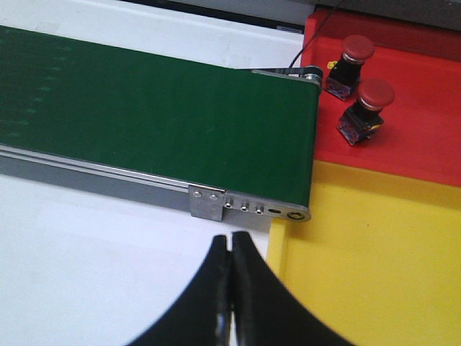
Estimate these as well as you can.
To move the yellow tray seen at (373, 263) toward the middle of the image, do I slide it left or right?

left

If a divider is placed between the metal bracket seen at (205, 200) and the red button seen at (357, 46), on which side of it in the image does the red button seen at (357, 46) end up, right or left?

right

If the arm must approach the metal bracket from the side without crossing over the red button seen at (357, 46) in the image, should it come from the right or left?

left

